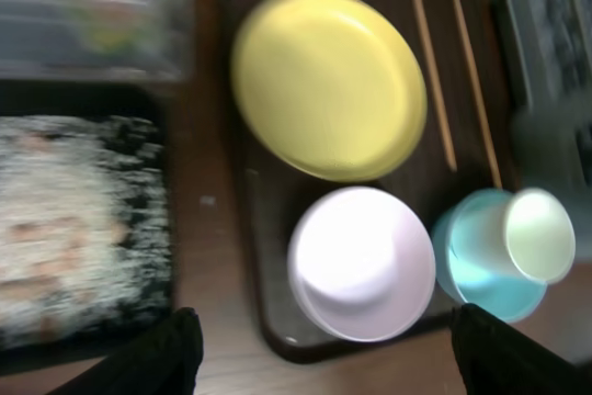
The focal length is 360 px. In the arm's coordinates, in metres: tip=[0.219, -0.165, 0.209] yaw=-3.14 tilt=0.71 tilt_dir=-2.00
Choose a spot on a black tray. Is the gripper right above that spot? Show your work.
Black tray: at (0, 98)
Where the gripper would land: (234, 280)
Error right in the picture ≈ -0.167 m
Error up in the picture ≈ 0.125 m
Picture right, in the arm's axes = (cos(yaw), sin(yaw)) = (cos(-3.14), sin(-3.14)) = (-1.000, -0.002)
Picture up, in the arm's axes = (-sin(yaw), cos(yaw)) = (0.002, -1.000)
Move = error right × picture right + error up × picture up = -0.167 × (-1.000, -0.002) + 0.125 × (0.002, -1.000) = (0.167, -0.125) m
Goal = tip + move = (0.219, -0.165) + (0.167, -0.125) = (0.386, -0.290) m
Length of the move = √(0.167² + (-0.125)²) = 0.209 m
Lined up (within 0.02 m)? 0.209 ≥ 0.02, so no
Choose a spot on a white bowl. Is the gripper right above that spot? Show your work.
White bowl: at (361, 261)
Where the gripper would land: (234, 280)
Error right in the picture ≈ 0.107 m
Error up in the picture ≈ 0.017 m
Picture right, in the arm's axes = (cos(yaw), sin(yaw)) = (cos(-3.14), sin(-3.14)) = (-1.000, -0.002)
Picture up, in the arm's axes = (-sin(yaw), cos(yaw)) = (0.002, -1.000)
Move = error right × picture right + error up × picture up = 0.107 × (-1.000, -0.002) + 0.017 × (0.002, -1.000) = (-0.107, -0.017) m
Goal = tip + move = (0.219, -0.165) + (-0.107, -0.017) = (0.112, -0.182) m
Length of the move = √((-0.107)² + (-0.017)²) = 0.108 m
Lined up (within 0.02 m)? 0.108 ≥ 0.02, so no
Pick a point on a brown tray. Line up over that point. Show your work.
Brown tray: at (279, 191)
Where the gripper would land: (234, 280)
Error right in the picture ≈ 0.035 m
Error up in the picture ≈ 0.078 m
Picture right, in the arm's axes = (cos(yaw), sin(yaw)) = (cos(-3.14), sin(-3.14)) = (-1.000, -0.002)
Picture up, in the arm's axes = (-sin(yaw), cos(yaw)) = (0.002, -1.000)
Move = error right × picture right + error up × picture up = 0.035 × (-1.000, -0.002) + 0.078 × (0.002, -1.000) = (-0.035, -0.078) m
Goal = tip + move = (0.219, -0.165) + (-0.035, -0.078) = (0.184, -0.243) m
Length of the move = √((-0.035)² + (-0.078)²) = 0.085 m
Lined up to begin with (within 0.02 m)? 0.085 ≥ 0.02, so no
